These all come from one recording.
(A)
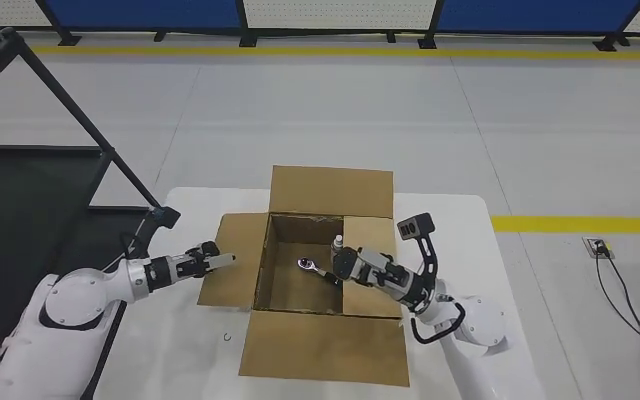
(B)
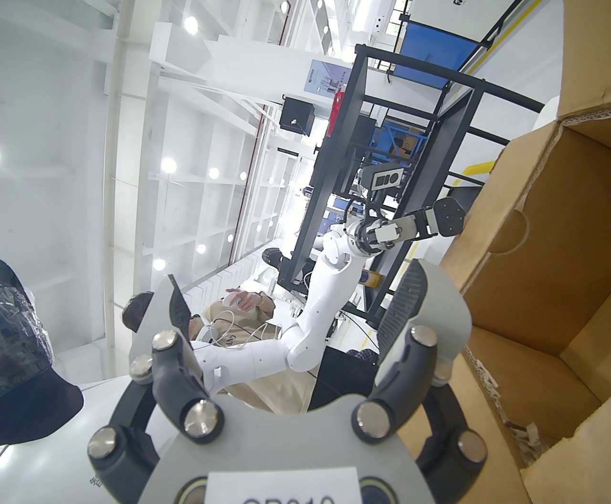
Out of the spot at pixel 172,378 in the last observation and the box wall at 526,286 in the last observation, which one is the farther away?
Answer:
the box wall at 526,286 in the last observation
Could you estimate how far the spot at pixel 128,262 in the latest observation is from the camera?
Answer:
3482 millimetres
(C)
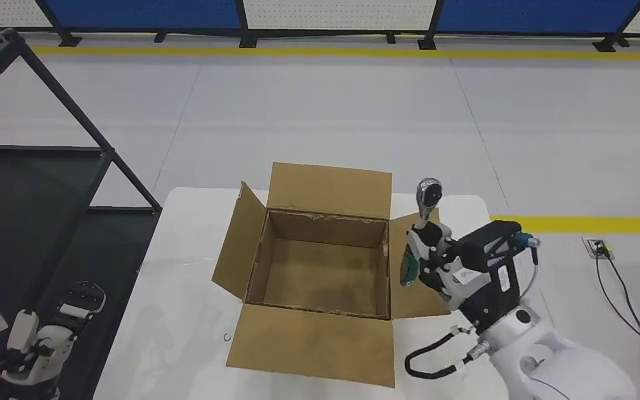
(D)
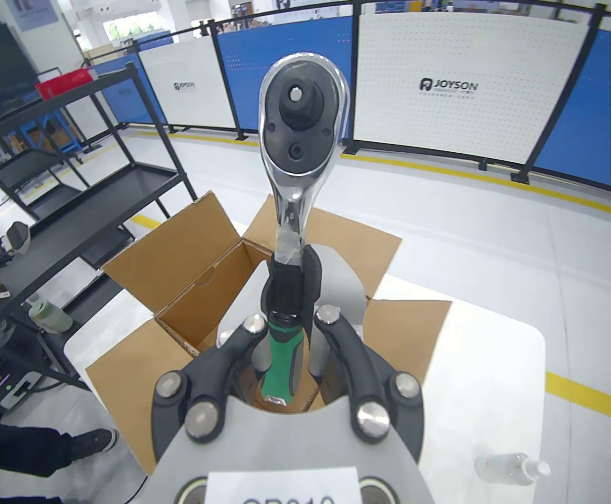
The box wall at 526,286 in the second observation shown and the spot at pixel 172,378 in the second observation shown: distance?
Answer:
355 millimetres
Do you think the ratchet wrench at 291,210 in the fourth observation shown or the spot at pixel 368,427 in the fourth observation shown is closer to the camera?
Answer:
the spot at pixel 368,427 in the fourth observation shown
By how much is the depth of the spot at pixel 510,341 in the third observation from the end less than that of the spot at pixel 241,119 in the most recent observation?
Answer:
2508 millimetres
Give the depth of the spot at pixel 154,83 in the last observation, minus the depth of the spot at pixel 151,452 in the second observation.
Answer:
2871 millimetres
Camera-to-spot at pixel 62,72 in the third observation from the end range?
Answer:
2233 millimetres
